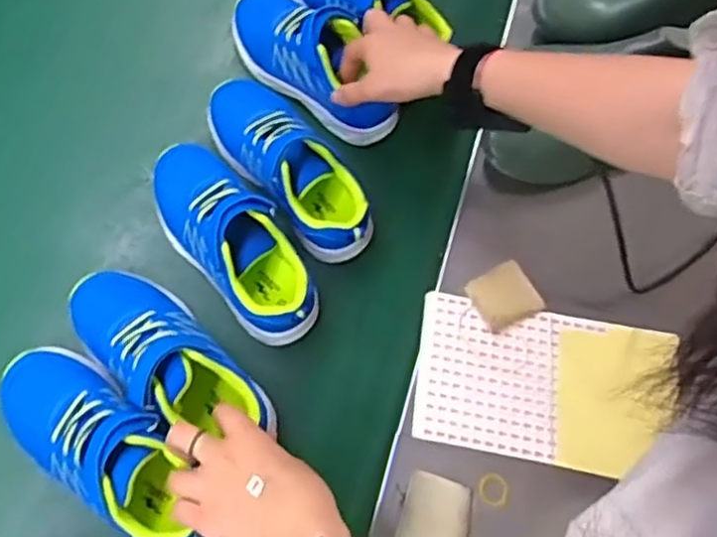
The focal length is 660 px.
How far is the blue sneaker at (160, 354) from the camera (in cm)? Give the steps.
Edge pixels: (119, 271), (272, 435)
True size across the line of sight ~ 18.3 cm
Size in pixels = sqrt((272 - 119)**2 + (435 - 271)**2) = 224 px
Depth = focal length * true size / size in pixels = 660 * 18.3 / 224 = 53.9 cm
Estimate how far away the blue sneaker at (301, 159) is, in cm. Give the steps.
Edge pixels: (215, 87), (363, 252)
True size across the line of sight ~ 20.4 cm
Size in pixels = sqrt((363 - 215)**2 + (252 - 87)**2) = 222 px
Depth = focal length * true size / size in pixels = 660 * 20.4 / 222 = 60.6 cm
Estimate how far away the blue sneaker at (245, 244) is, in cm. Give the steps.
Edge pixels: (162, 153), (312, 327)
True size across the line of sight ~ 20.1 cm
Size in pixels = sqrt((312 - 162)**2 + (327 - 153)**2) = 230 px
Depth = focal length * true size / size in pixels = 660 * 20.1 / 230 = 57.7 cm
